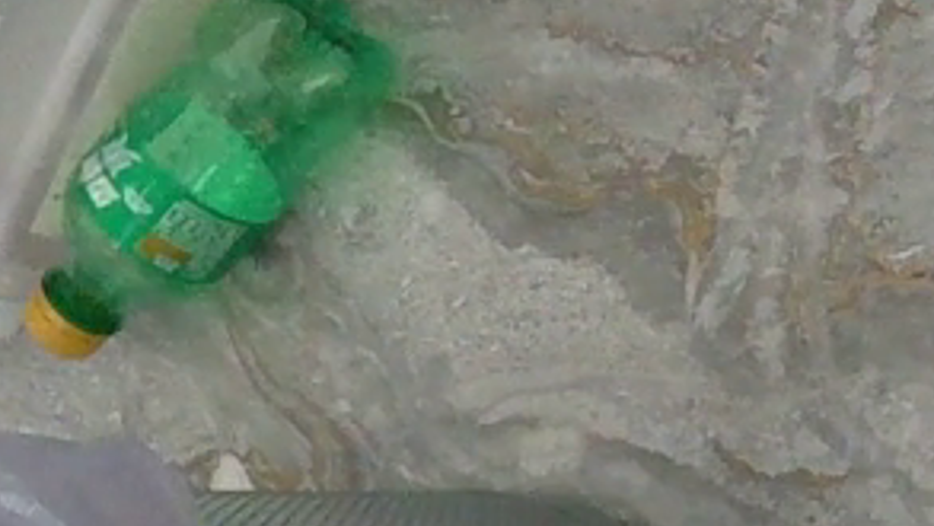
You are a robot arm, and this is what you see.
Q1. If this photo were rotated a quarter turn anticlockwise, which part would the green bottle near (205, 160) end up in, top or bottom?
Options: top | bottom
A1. bottom

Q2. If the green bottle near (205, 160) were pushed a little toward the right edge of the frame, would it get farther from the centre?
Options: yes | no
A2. no

